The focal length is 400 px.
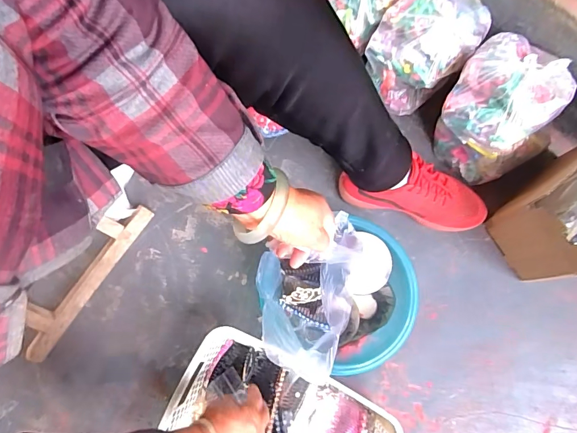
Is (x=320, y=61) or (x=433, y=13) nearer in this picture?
(x=320, y=61)

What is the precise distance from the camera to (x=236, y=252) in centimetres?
67.3

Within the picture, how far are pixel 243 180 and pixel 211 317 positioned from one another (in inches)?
15.37

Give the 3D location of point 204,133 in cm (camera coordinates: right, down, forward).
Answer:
(-6.3, -6.2, 30.2)

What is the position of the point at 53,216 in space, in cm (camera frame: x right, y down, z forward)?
(-18.9, 0.0, 32.2)

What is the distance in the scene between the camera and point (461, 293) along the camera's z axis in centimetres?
65.5

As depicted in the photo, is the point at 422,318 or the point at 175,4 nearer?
the point at 175,4

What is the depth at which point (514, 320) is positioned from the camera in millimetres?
646

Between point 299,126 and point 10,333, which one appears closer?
point 10,333

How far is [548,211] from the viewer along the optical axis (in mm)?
507

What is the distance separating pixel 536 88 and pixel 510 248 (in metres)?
0.250

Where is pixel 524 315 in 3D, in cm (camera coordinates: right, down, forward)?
(38.4, 16.0, 64.6)

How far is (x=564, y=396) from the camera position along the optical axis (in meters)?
0.628

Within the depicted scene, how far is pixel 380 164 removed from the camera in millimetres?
535

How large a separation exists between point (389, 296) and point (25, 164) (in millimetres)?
513

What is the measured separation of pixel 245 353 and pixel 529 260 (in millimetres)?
460

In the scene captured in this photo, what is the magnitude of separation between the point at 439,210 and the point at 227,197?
1.359 feet

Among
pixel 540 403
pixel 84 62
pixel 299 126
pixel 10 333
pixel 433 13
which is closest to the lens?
pixel 84 62

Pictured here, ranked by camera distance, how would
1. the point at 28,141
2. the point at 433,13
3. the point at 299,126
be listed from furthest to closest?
the point at 433,13
the point at 299,126
the point at 28,141

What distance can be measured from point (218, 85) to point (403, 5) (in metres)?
0.407

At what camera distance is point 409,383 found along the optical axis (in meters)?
0.630

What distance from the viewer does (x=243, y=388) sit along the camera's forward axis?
1.981 feet

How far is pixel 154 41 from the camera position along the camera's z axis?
269mm
